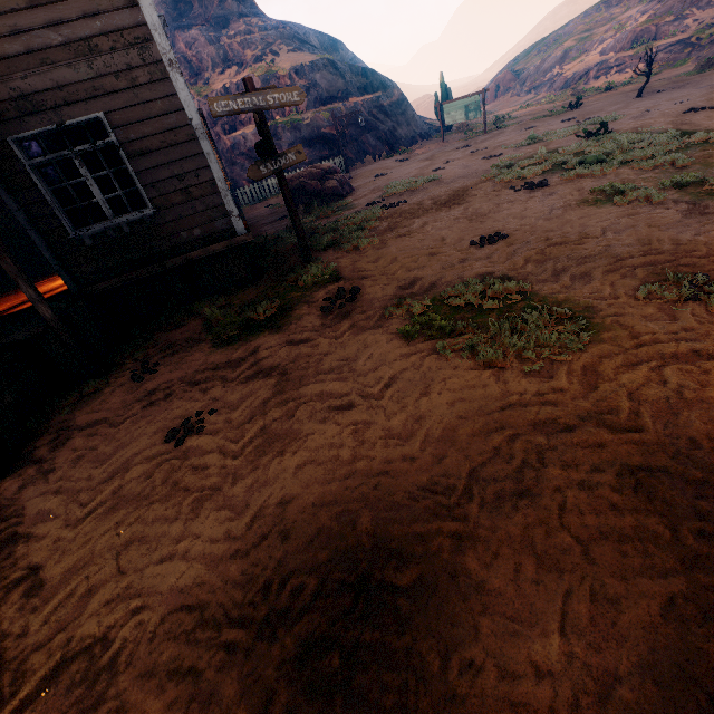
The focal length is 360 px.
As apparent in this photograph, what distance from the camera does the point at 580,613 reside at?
1.73m

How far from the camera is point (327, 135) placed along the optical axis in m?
22.2

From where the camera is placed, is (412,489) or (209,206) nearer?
(412,489)

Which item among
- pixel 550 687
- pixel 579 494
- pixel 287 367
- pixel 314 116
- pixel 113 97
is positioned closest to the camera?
pixel 550 687

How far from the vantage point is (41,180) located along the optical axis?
5.73m

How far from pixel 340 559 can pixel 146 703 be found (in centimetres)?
117

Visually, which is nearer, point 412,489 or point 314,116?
point 412,489

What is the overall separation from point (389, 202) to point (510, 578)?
35.4 feet

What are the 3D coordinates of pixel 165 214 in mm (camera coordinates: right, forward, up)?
(-3444, 6426, 2560)

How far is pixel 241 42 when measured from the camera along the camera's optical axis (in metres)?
30.3

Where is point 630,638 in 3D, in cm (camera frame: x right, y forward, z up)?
(124, 162, -128)

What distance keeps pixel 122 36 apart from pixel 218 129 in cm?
2339

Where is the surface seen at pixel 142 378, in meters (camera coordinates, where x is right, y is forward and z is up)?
(-3.05, 5.08, -0.31)

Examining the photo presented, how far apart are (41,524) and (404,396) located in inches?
134

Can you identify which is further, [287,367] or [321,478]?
[287,367]

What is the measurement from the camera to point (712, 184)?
19.2ft

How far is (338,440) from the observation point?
307cm

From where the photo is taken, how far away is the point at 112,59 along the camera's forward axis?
5.35 m

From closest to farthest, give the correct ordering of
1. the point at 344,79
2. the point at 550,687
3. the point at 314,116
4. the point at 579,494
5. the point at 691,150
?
the point at 550,687 < the point at 579,494 < the point at 691,150 < the point at 314,116 < the point at 344,79

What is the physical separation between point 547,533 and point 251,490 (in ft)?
6.91

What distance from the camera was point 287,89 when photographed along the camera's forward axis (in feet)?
20.5

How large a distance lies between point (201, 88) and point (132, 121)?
27439 millimetres

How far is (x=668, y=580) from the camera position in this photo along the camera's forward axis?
175 cm
